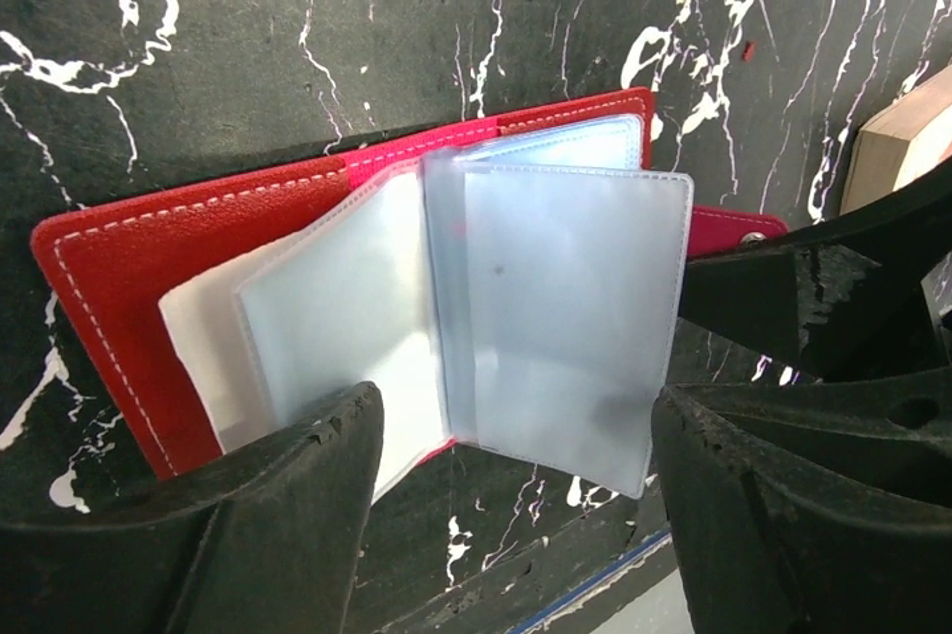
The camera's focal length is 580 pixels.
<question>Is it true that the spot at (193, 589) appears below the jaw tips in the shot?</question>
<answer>Yes</answer>
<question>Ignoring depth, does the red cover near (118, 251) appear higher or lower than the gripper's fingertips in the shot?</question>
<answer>Higher</answer>
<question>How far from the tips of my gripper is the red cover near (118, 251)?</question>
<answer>Approx. 0.091 m</answer>
